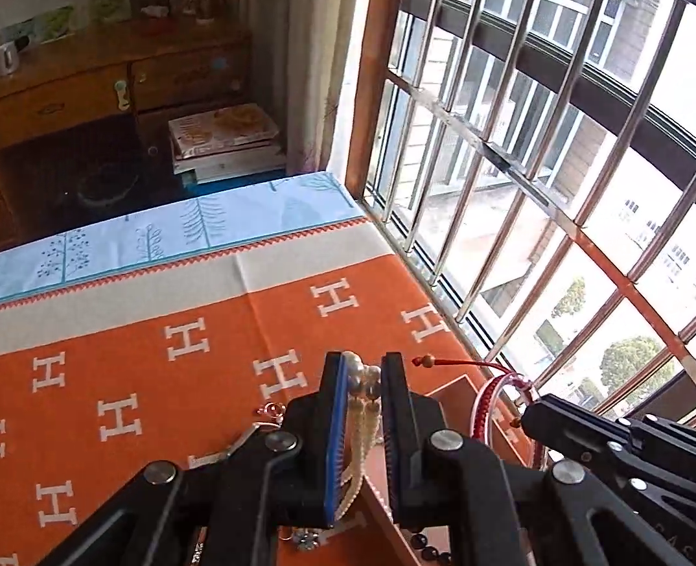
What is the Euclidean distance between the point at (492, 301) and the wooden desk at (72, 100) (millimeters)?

1190 millimeters

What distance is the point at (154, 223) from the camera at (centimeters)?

50.7 centimeters

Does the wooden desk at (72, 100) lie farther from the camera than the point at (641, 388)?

Yes

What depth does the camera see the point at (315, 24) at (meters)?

0.572 meters

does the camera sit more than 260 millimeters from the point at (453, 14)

Yes

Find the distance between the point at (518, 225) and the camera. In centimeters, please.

70.5 centimeters

